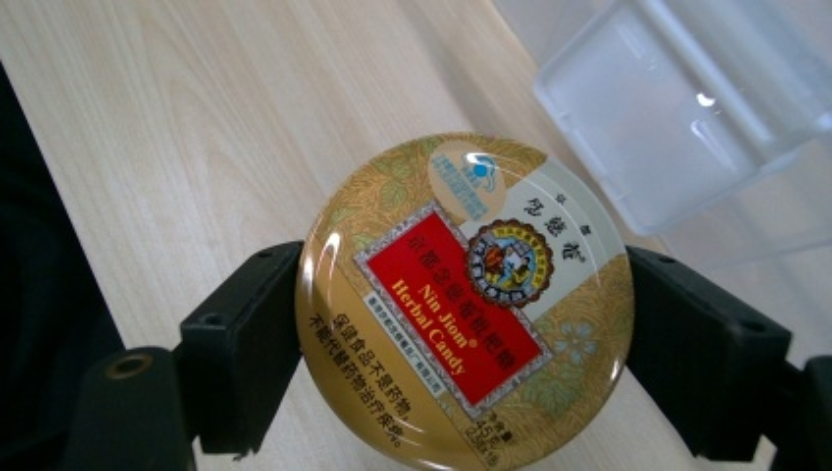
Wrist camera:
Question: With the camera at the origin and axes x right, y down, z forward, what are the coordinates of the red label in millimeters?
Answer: (10, 17, 73)

